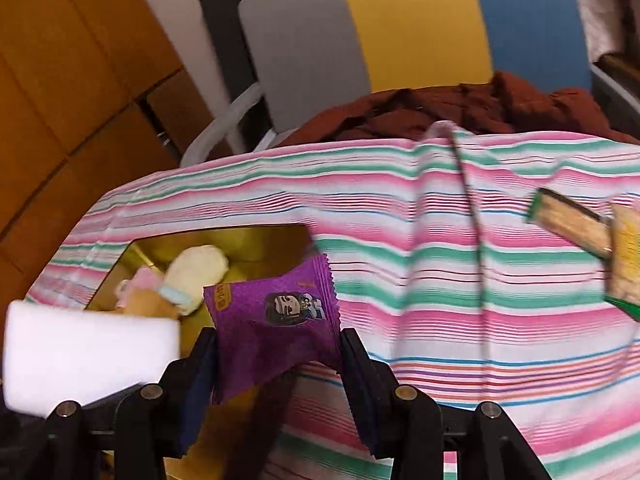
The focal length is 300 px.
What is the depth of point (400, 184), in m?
0.32
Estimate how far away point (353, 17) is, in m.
0.63
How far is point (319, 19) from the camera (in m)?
0.68
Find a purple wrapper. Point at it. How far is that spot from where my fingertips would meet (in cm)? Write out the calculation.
Where the fingertips would meet: pixel (279, 338), depth ≈ 12.9 cm
Purple wrapper: pixel (274, 324), depth ≈ 10.8 cm
Ahead = object depth − fingertip depth = 10.8 − 12.9 = -2.1 cm
Right of the fingertips ≈ -0.2 cm
Down from the fingertips ≈ -1.1 cm
Distance = √(ahead² + right² + down²) = √((-2.1)² + (-0.2)² + (-1.1)²) = 2.4 cm
